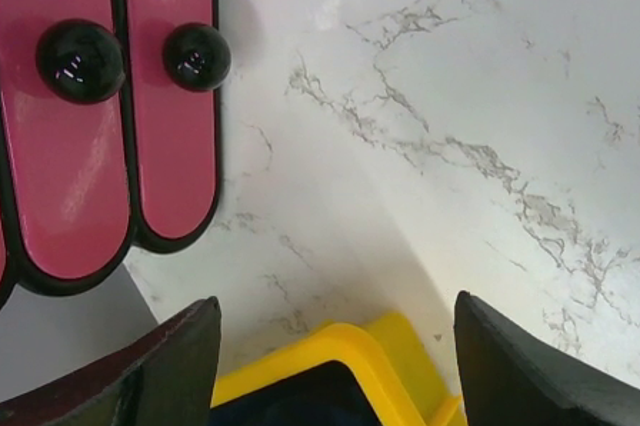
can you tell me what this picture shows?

a gripper's two dark fingers over a white marble-look surface, with a yellow object with a dark inside at the bottom and pink rounded panels with shiny dark balls at the upper left.

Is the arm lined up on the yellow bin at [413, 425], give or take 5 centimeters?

No

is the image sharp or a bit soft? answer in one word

soft

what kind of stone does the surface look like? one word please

marble

